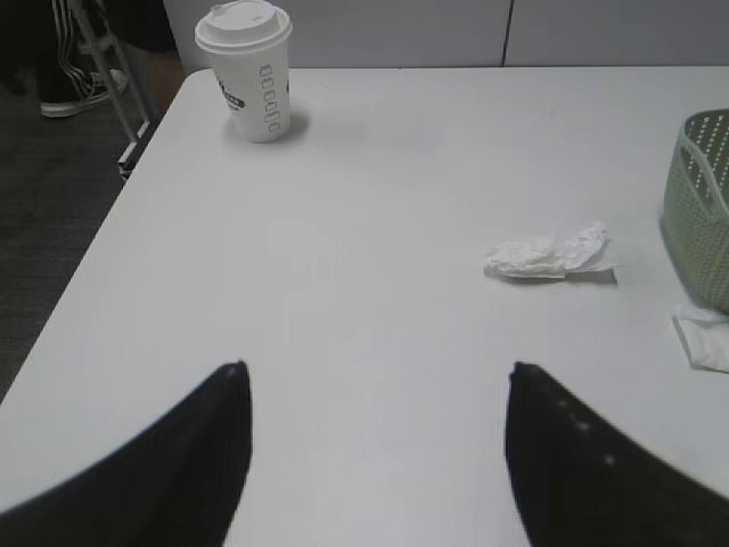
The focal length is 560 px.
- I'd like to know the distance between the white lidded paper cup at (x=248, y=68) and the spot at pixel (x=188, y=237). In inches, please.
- approx 6.5 inches
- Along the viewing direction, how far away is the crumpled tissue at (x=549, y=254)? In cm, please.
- 46.3 centimeters, roughly.
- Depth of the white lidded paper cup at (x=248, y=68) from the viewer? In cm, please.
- Its depth is about 51.6 centimeters.
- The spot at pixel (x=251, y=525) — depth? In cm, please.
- About 33.5 centimeters from the camera.
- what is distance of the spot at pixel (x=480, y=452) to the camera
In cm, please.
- The depth is 36.3 centimeters.
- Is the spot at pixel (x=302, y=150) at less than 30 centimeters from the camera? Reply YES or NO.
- NO
